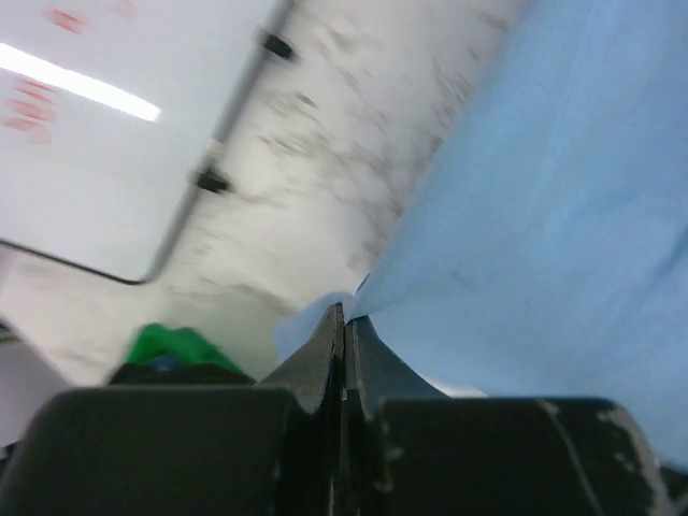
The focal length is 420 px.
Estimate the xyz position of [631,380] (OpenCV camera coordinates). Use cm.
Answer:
(22.5, 9.6, 33.3)

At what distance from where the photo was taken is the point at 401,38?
377 millimetres

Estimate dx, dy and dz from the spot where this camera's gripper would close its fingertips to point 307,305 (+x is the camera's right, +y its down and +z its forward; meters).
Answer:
(-0.041, 0.028, 0.275)

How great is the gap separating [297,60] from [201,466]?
435 mm

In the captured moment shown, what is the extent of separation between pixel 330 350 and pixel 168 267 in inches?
16.79

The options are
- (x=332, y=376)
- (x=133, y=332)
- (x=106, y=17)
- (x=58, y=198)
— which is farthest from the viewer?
(x=133, y=332)

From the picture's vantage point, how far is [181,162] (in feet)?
1.351

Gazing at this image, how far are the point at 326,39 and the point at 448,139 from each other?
0.508 ft

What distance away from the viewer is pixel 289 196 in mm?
422

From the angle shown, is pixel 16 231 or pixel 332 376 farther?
pixel 16 231

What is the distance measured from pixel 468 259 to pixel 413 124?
132mm

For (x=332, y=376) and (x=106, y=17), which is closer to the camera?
(x=332, y=376)

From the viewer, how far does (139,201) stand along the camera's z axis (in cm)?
41.5

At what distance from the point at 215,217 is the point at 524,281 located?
0.311m

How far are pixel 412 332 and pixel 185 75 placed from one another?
0.310m

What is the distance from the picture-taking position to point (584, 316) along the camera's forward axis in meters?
0.337

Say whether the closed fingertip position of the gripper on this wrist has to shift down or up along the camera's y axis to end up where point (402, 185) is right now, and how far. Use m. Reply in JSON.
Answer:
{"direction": "up", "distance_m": 0.087}

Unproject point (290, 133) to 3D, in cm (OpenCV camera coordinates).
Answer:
(-5.9, -12.5, 41.7)

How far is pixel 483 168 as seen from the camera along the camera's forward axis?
34.1 cm

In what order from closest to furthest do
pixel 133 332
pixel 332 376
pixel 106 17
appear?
pixel 332 376
pixel 106 17
pixel 133 332

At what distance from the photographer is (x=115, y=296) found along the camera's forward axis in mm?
499

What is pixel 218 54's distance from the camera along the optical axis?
383 mm

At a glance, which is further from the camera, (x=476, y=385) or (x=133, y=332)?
(x=133, y=332)

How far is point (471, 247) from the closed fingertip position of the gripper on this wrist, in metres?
0.228

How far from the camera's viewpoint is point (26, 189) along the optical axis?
0.383m

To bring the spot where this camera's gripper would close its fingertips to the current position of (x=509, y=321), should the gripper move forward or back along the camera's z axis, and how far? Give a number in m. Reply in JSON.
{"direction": "forward", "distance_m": 0.203}

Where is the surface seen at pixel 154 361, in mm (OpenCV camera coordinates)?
(-191, 100, 409)
